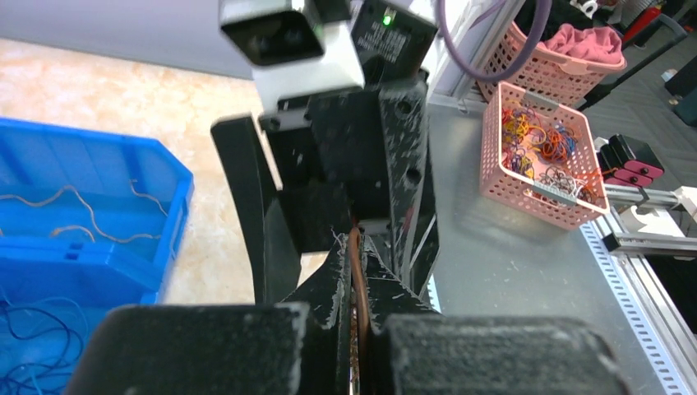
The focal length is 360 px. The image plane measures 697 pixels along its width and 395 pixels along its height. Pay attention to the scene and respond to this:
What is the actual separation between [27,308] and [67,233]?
111 mm

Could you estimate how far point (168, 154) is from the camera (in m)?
0.43

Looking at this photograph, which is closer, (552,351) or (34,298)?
(552,351)

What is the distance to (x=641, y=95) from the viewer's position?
9.787 ft

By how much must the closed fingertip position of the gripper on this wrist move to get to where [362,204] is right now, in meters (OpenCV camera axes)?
(0.005, -0.015, 0.061)

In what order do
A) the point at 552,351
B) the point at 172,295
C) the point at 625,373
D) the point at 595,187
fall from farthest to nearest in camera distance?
the point at 595,187
the point at 625,373
the point at 172,295
the point at 552,351

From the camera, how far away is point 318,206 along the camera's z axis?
21.0 centimetres

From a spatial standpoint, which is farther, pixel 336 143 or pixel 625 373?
pixel 625 373

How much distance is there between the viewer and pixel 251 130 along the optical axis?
185mm

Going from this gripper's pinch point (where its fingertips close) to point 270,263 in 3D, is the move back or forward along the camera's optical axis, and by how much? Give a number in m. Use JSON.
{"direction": "forward", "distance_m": 0.031}

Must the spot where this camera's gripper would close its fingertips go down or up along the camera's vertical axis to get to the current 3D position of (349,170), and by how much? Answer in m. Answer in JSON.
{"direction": "up", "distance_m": 0.034}

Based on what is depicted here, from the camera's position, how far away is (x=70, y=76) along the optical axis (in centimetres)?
58.6

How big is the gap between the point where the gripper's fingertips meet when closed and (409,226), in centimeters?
3.2

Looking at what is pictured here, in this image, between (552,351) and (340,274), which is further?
(340,274)

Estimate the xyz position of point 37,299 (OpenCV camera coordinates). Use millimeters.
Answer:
(-331, 107, 367)

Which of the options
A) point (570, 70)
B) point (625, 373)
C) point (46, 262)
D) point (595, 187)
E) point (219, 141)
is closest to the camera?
point (219, 141)

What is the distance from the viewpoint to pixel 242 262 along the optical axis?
47.4cm

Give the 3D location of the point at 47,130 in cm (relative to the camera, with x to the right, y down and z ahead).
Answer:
(-34.0, -7.4, 38.8)

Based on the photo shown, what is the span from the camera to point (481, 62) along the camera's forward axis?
2.538ft

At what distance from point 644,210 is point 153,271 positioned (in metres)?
0.91

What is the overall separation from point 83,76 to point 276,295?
2.102 ft

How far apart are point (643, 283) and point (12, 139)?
97.0 cm

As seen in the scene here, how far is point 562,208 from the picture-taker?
62.0 centimetres

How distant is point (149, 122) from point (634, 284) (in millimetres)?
889

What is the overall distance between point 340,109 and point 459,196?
51.2 cm

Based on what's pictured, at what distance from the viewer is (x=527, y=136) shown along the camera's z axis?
2.466 ft

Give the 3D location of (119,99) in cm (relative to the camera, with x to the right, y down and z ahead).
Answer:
(-39.1, -16.2, 58.5)
